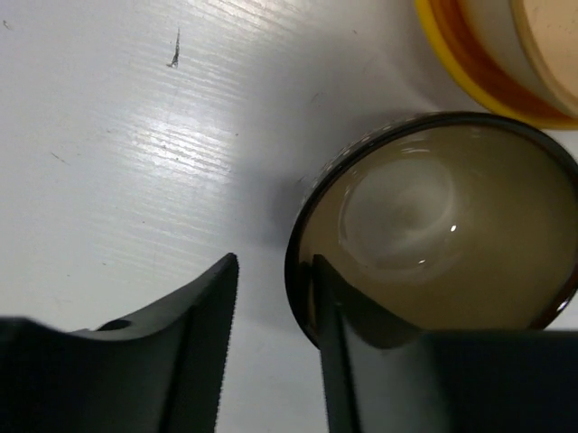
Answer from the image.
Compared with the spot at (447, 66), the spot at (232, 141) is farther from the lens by fifty-seven millimetres.
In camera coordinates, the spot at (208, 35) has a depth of one hundred forty-nine millimetres.
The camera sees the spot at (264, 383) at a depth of two hundred thirty-four millimetres.
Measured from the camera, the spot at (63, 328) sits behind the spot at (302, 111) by fifty-two millimetres.
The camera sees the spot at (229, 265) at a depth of one hundred twenty-seven millimetres.
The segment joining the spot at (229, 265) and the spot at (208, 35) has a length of ninety-eight millimetres.
